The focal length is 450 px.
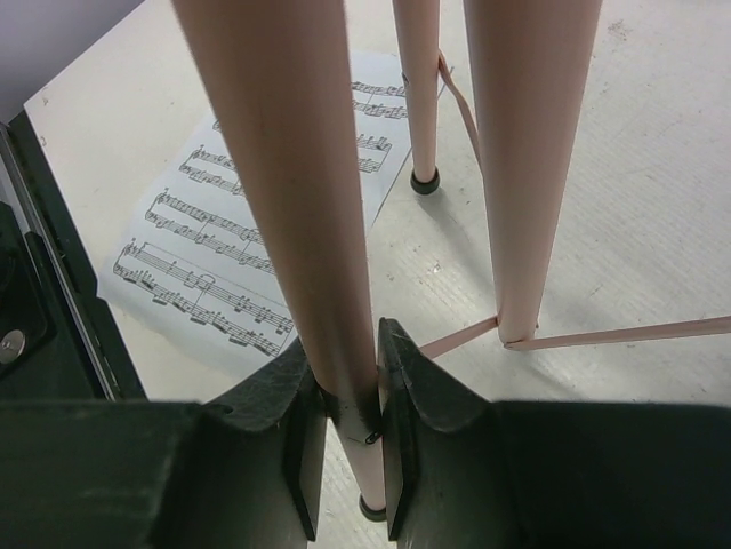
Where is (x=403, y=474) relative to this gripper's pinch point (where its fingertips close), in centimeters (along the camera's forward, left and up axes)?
(-6.2, -1.1, -2.0)

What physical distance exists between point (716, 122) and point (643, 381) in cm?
17.1

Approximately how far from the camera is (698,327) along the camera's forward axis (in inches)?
9.34

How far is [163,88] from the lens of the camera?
1.533ft

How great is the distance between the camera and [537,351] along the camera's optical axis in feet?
0.85

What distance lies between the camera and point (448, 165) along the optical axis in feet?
1.06

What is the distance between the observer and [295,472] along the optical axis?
85 millimetres

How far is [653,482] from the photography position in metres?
0.03

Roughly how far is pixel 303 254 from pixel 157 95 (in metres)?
0.48

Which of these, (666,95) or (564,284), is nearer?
(564,284)

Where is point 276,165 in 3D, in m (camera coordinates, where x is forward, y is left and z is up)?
(0.058, 0.011, 0.014)

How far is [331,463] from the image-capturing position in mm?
270

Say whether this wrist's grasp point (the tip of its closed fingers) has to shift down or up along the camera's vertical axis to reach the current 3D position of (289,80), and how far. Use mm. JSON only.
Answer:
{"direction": "up", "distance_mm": 40}

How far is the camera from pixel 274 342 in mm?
308

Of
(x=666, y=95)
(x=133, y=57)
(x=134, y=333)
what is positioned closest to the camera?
(x=666, y=95)

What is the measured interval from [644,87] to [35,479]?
370mm

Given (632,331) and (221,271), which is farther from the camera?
(221,271)

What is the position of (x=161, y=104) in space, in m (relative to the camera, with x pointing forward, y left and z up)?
(0.458, 0.207, 0.172)

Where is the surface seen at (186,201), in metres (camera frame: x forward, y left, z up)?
(0.390, 0.153, 0.062)

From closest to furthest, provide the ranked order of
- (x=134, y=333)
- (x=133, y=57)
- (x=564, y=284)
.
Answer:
(x=564, y=284)
(x=134, y=333)
(x=133, y=57)

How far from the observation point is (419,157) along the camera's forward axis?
27.7 cm

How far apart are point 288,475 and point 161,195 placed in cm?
37.8

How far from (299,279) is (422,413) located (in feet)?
0.10

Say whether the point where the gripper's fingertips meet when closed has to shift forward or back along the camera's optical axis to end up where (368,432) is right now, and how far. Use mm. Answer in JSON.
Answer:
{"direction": "back", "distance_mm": 21}

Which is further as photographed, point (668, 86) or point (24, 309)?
point (24, 309)

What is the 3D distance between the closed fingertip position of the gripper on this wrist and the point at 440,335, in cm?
14.0

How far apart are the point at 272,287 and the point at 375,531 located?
0.17 meters
